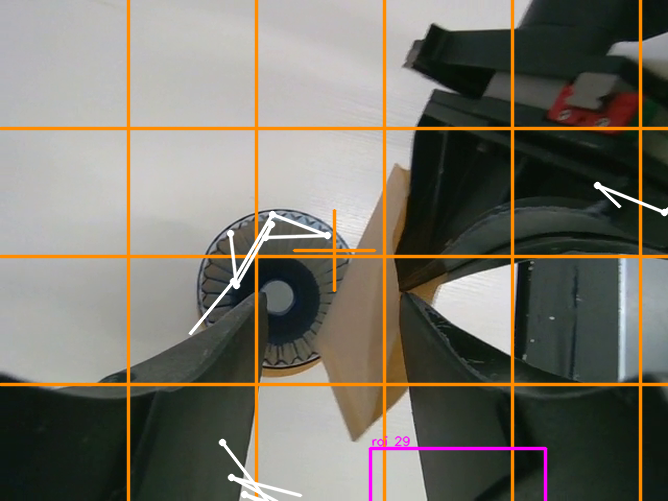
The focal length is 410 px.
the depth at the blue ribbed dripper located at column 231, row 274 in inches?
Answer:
Close to 10.5 in.
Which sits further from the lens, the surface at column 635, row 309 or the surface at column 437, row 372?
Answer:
The surface at column 635, row 309 is further.
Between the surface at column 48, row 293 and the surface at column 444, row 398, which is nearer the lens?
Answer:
Going with the surface at column 444, row 398.
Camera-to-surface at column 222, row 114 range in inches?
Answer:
About 17.7 in from the camera.
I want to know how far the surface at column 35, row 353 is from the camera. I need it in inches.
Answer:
Approximately 14.6 in.
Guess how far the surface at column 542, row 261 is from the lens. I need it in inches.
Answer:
Around 19.2 in.
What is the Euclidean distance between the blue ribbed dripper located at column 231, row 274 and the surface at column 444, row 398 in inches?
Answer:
It's about 8.0 in.
